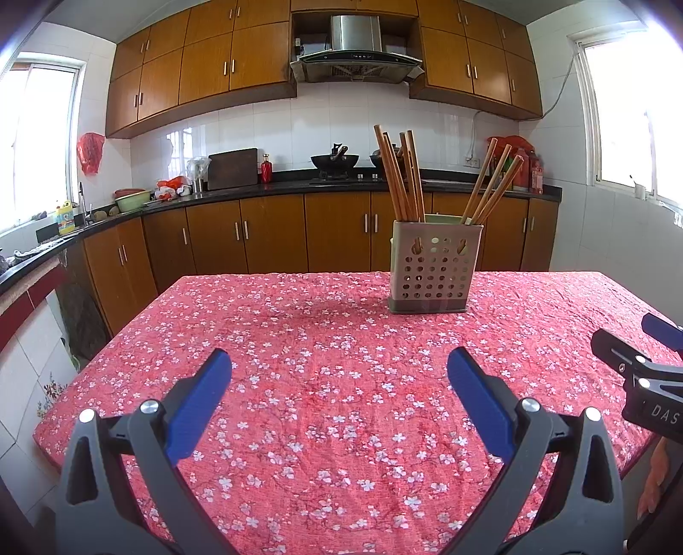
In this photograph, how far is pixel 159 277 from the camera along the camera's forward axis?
1.53 meters

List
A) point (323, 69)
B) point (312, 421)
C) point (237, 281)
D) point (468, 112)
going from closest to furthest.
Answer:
point (312, 421), point (237, 281), point (323, 69), point (468, 112)

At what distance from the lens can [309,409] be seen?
0.23 metres

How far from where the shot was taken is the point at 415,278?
0.37 meters

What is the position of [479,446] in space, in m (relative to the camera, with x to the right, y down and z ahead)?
(0.121, 0.146, 0.171)

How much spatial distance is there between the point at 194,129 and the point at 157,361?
2144mm

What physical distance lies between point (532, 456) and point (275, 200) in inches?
58.69

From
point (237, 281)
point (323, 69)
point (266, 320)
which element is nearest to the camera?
point (266, 320)

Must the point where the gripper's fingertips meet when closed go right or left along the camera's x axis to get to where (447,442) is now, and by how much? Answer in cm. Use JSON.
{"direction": "right", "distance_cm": 9.3}

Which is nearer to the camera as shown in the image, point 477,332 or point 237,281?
point 477,332

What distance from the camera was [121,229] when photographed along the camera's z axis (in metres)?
1.15

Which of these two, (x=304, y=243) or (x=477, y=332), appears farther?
(x=304, y=243)

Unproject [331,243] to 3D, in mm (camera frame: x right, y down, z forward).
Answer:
(-52, -204, 1510)

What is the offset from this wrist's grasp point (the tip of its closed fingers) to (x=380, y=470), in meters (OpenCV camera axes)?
(0.031, 0.116, 0.034)

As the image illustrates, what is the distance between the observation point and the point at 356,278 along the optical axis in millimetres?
514

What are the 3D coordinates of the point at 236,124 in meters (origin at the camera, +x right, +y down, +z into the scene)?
(-0.812, -1.205, 1.671)

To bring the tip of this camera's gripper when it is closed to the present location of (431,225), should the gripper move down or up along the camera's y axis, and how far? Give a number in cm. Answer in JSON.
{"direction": "up", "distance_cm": 10.6}

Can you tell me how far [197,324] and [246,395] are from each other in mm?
182

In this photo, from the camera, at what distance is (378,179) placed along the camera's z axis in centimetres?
152.3

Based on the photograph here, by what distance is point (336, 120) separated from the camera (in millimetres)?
1713

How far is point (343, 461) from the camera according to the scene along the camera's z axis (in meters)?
0.17

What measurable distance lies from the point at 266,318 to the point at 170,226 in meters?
1.46

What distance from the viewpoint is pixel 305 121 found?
170.2cm

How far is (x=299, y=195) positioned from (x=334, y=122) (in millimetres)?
798

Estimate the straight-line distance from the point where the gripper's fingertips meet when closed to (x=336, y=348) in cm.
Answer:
19.5

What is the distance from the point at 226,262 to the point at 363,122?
1410 mm

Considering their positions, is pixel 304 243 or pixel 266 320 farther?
pixel 304 243
